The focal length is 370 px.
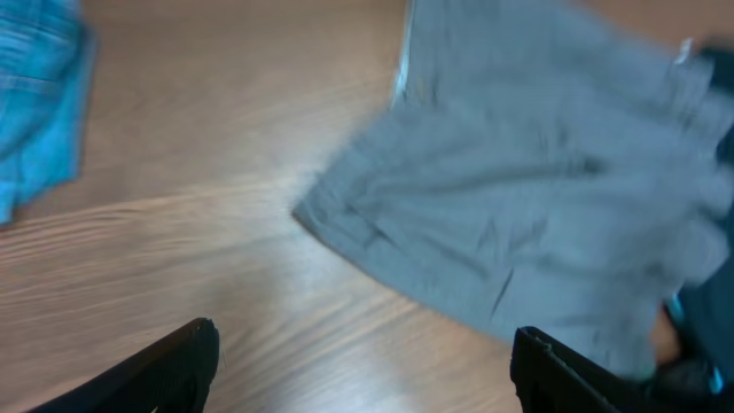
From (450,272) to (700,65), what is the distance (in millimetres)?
587

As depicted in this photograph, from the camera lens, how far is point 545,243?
50.9 cm

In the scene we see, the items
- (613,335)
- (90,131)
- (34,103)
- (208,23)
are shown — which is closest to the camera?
(34,103)

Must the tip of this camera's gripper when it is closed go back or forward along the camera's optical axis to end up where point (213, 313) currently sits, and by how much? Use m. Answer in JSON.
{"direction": "forward", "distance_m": 0.302}

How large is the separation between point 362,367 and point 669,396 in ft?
1.229

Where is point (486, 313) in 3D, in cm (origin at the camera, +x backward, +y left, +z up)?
(-47.2, -15.1, -13.5)

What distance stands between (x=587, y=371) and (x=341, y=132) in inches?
16.67

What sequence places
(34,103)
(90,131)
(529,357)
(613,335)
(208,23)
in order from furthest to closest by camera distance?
(613,335), (208,23), (90,131), (34,103), (529,357)

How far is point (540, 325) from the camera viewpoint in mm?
487

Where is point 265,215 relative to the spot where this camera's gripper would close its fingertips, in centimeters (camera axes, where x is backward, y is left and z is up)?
(-33.2, 11.6, 2.5)

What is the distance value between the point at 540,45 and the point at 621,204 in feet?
0.875

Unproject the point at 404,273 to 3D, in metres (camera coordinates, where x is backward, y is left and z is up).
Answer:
(-0.455, -0.045, -0.081)

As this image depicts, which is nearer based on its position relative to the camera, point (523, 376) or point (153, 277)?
point (523, 376)

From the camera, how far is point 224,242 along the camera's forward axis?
411 millimetres

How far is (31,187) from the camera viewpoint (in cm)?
35.7

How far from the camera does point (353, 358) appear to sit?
0.424m

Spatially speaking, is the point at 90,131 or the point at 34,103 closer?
the point at 34,103

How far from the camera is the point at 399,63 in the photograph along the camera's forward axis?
50.3cm

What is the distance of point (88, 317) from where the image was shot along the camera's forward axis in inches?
14.54

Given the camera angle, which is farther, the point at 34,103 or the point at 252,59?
the point at 252,59

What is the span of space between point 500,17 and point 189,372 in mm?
621

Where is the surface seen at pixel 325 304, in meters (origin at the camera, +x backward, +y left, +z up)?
(-0.427, 0.049, -0.111)

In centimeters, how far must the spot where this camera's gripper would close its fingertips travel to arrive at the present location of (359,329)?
35.3

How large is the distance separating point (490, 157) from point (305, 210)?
26.2 cm

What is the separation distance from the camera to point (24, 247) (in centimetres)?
36.6

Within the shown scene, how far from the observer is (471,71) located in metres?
0.528

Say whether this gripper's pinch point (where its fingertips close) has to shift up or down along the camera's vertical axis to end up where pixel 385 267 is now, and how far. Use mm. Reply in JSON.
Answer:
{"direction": "down", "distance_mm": 39}
